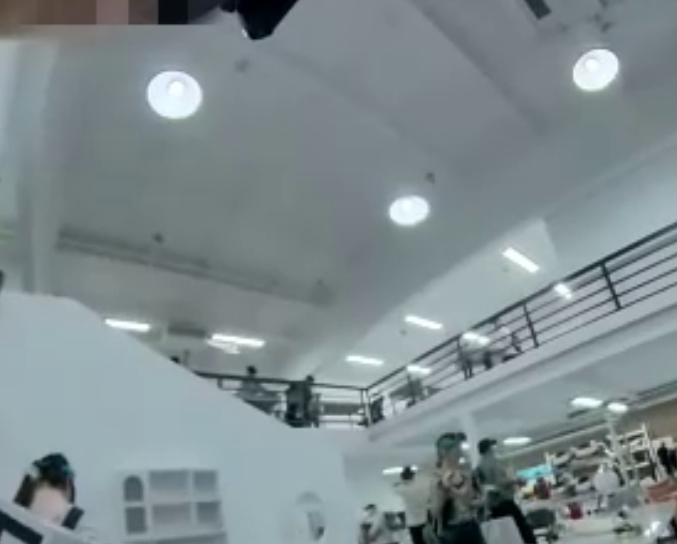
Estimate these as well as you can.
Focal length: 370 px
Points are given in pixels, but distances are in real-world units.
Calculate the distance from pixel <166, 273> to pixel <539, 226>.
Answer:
~6.45 metres
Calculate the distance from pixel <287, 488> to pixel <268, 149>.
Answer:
~4.30 metres
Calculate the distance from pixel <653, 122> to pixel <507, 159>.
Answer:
~2.12 metres
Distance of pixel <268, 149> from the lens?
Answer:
5.46 metres from the camera.
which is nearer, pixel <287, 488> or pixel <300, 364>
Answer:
Closer: pixel <287, 488>
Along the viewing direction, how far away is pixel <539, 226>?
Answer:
5.75 metres.
